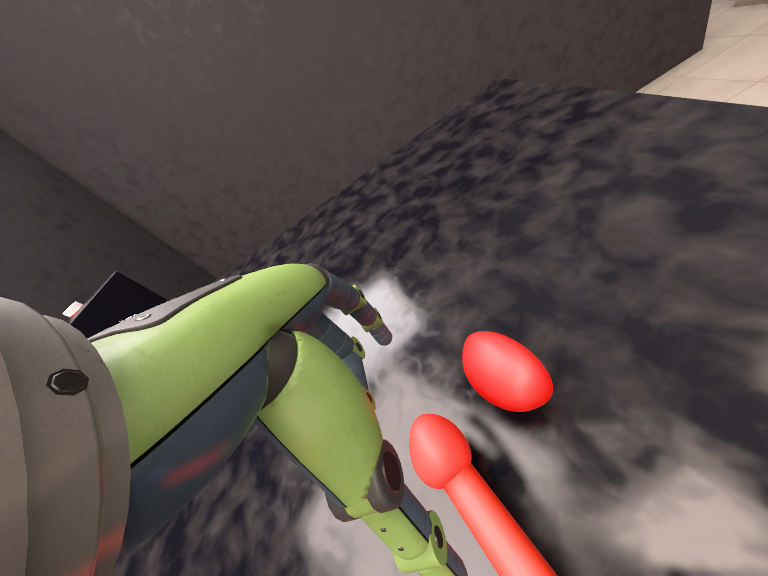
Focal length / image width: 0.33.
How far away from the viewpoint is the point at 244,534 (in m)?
0.312

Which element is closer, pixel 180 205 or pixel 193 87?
pixel 193 87

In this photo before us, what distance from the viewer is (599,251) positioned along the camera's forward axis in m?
0.297

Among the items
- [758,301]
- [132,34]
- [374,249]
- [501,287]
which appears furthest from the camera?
[132,34]

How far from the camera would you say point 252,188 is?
142.1 centimetres

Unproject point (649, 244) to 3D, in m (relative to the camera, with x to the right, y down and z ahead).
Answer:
(0.263, -0.043, 0.275)

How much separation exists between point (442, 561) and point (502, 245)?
339 millimetres

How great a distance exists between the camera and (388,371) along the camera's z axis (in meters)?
0.344

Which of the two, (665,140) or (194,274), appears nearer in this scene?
(665,140)

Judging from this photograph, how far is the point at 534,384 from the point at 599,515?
8.9 centimetres

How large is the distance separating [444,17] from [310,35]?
565 millimetres

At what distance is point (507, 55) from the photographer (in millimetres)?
1300

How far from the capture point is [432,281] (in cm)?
39.7

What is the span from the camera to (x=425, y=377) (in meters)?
0.313

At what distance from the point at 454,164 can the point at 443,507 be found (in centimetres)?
55.2

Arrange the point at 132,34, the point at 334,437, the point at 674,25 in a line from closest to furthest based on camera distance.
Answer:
the point at 334,437 → the point at 132,34 → the point at 674,25

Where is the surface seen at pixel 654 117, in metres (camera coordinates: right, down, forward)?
(0.359, -0.226, 0.368)

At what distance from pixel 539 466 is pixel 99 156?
1824mm

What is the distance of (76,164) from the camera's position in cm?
120.6

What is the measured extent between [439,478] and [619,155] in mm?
438

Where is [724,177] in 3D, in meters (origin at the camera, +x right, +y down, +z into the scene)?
(0.339, -0.110, 0.276)

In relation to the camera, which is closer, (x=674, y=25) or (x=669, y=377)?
(x=669, y=377)

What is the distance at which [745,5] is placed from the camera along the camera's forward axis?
1502mm
